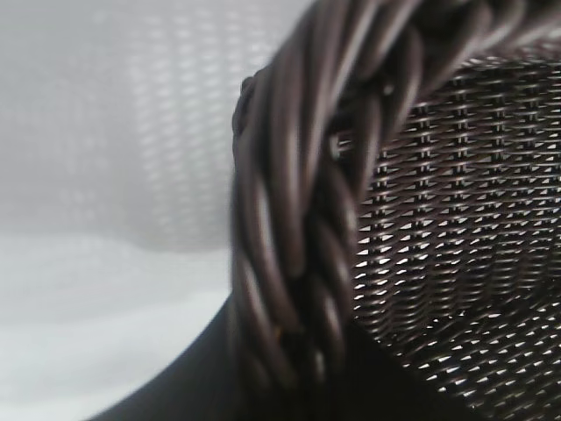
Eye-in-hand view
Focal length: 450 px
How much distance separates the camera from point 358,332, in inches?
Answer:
3.4
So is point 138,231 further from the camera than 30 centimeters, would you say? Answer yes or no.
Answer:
no
